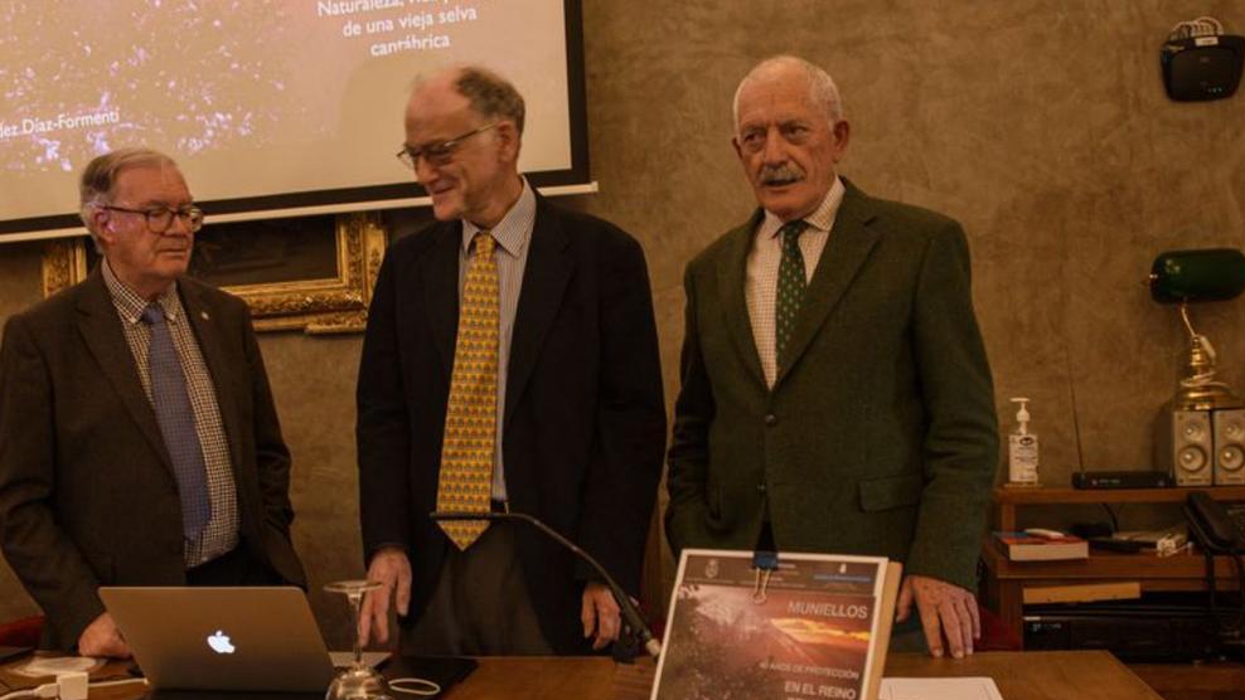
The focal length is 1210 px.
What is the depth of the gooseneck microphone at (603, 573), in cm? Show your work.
Edge pixels: (435, 512), (661, 653)
Physical size across the view ≈ 27.8 cm
Size in the image = √((661 − 435)² + (653 − 512)²) = 266 px
Depth = focal length × physical size ÷ size in the image = 1210 × 27.8 ÷ 266 = 126.5 cm
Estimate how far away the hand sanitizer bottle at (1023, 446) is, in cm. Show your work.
Edge pixels: (1023, 396), (1023, 485)
Physical size across the view ≈ 21.9 cm
Size in the image = 485 − 396 = 89 px
Depth = focal length × physical size ÷ size in the image = 1210 × 21.9 ÷ 89 = 297.7 cm
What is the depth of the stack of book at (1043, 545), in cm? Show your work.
Edge pixels: (1000, 545), (1088, 545)
Physical size across the view ≈ 20.1 cm
Size in the image = 1088 − 1000 = 88 px
Depth = focal length × physical size ÷ size in the image = 1210 × 20.1 ÷ 88 = 276.4 cm
